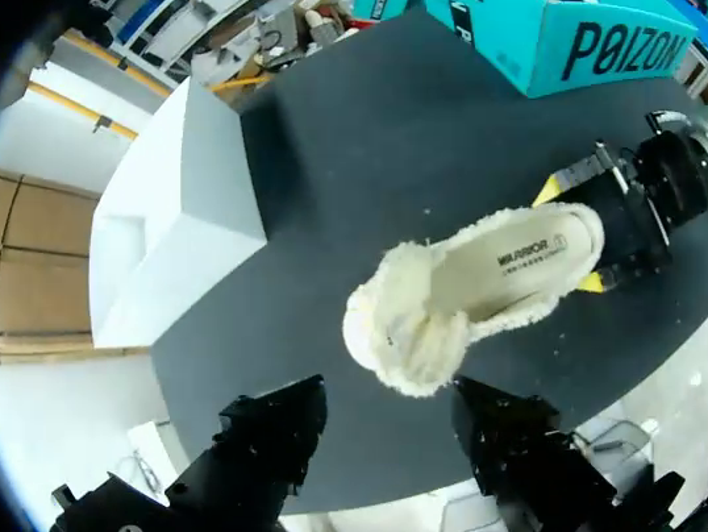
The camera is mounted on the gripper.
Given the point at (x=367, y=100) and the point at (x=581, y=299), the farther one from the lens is the point at (x=367, y=100).
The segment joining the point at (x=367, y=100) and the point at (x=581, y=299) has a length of 0.358 m.
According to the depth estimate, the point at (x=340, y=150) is 0.337 m from the camera.
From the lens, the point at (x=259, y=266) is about 0.353 m away.
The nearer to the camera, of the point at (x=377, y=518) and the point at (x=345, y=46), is the point at (x=345, y=46).
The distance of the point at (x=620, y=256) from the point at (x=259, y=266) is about 0.436 m.
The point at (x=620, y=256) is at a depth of 0.195 m.
